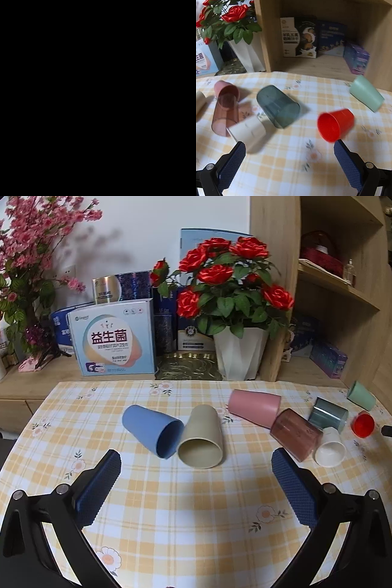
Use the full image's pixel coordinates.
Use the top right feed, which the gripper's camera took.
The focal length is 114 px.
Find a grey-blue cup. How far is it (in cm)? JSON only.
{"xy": [278, 106], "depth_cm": 23.0}
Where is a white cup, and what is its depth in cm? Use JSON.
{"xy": [248, 132], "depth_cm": 20.9}
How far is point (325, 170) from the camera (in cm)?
19.9
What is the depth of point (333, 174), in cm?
19.1
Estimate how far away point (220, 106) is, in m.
0.244
